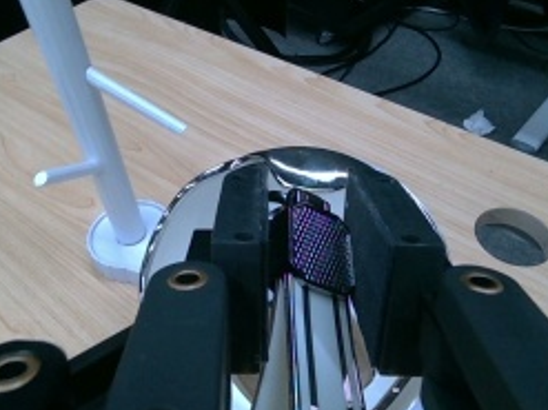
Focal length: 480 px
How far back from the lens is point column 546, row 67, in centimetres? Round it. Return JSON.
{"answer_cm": 156}
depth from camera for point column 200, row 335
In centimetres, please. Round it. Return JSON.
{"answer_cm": 6}
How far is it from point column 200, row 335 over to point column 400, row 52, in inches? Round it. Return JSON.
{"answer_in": 69}
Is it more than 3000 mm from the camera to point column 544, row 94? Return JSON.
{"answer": false}
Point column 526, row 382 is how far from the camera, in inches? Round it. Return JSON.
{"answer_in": 2}
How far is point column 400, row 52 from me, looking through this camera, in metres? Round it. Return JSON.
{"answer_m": 1.66}
